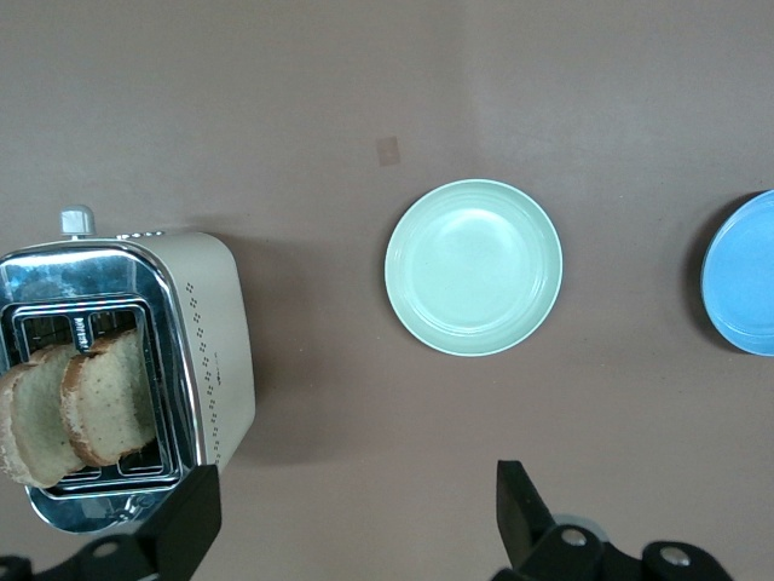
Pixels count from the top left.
Is the toaster most distant from the right or left edge of the photo? right
Should a planner that only sees the right half of the picture be able to grasp the toaster? no
